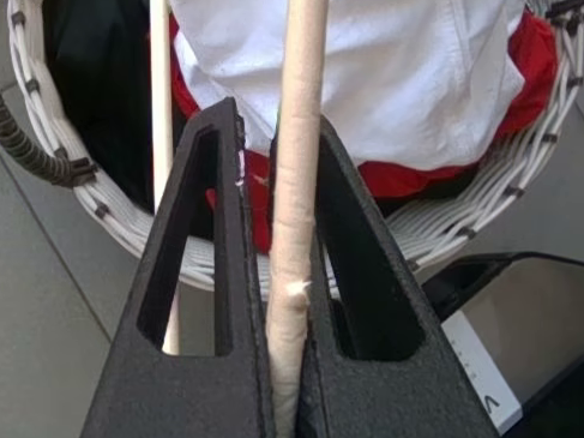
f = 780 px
### What is the depth value of pixel [85, 149]? Answer in mm.
Close to 493mm.

### Which is at less depth: pixel [41, 220] or pixel [19, 33]?
I'd say pixel [19, 33].

### Range to pixel [62, 270]? Answer in mm.
Depth: 727mm.

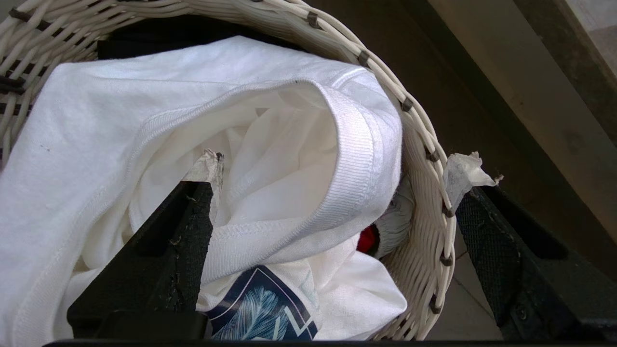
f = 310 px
### What is the depth value of pixel [428, 186]? Answer in mm.
Close to 221mm.

### Which is at less depth: pixel [105, 194] or pixel [338, 32]?
I'd say pixel [105, 194].

### Range to pixel [502, 118]? Answer in mm.
Depth: 495mm.

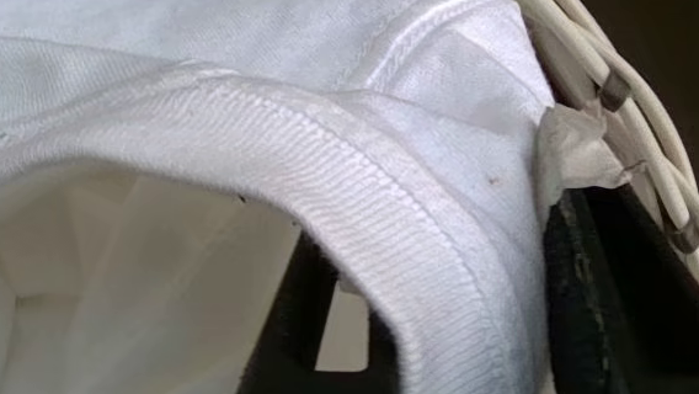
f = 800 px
### What is the depth value of pixel [499, 40]? Answer in mm.
Close to 137mm.

### Which is at less depth: pixel [602, 16] or pixel [164, 14]?
I'd say pixel [164, 14].

### Range to pixel [10, 73]? Answer in mm.
Depth: 133mm.

